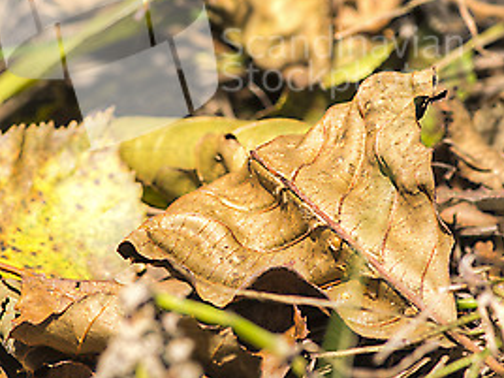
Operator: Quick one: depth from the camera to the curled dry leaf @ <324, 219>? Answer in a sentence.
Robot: The distance from the camera to the curled dry leaf @ <324, 219> is 221 millimeters.
